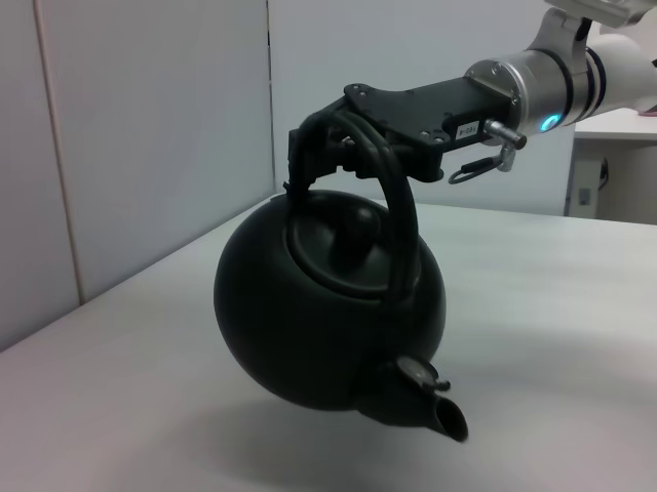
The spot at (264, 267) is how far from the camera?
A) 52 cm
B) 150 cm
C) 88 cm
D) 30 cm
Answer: D)
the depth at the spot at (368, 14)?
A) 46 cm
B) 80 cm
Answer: B)
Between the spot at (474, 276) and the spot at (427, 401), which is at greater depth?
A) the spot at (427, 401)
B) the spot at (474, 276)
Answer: B)
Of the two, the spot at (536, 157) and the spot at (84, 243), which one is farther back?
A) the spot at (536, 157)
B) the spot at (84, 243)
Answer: A)
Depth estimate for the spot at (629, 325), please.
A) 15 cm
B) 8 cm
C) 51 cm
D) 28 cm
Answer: C)
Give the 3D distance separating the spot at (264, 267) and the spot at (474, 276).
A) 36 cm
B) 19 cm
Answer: A)
